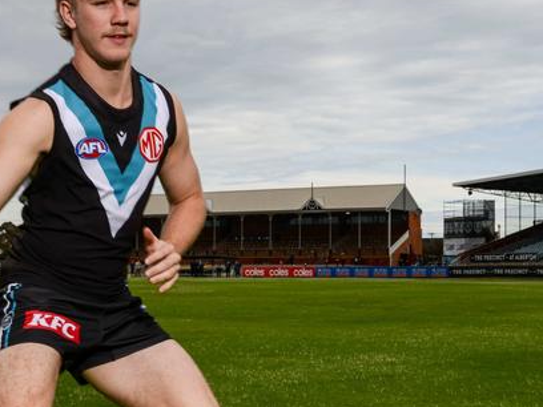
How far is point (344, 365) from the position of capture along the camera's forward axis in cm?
1414

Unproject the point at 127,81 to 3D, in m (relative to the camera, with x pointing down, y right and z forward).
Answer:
(-0.61, -0.72, 4.62)

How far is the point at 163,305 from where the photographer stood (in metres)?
32.2

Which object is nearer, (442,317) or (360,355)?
(360,355)

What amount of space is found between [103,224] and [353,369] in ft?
31.7

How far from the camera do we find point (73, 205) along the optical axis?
4.37m

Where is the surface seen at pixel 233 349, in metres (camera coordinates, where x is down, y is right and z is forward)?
(2.56, -0.67, 16.54)

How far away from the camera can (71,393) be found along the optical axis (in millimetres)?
11212

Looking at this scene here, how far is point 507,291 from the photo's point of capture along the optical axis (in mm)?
42788

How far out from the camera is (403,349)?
16.6 meters

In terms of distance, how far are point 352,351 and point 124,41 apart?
1230 cm

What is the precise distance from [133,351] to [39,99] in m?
1.28

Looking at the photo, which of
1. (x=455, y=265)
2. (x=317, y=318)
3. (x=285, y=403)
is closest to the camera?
(x=285, y=403)

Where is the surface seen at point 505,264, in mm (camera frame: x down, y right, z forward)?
(4877, 18809, 77298)

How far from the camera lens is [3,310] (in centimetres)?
430

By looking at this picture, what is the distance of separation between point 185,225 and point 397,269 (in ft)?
244

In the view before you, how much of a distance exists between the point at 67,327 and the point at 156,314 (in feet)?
75.6

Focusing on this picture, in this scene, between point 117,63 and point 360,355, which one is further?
point 360,355

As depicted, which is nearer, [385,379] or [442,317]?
[385,379]

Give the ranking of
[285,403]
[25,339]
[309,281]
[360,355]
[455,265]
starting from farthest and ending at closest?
[455,265] → [309,281] → [360,355] → [285,403] → [25,339]

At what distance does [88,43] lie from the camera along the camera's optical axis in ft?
14.7

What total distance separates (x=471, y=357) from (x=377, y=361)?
67.6 inches

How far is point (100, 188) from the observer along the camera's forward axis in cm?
442
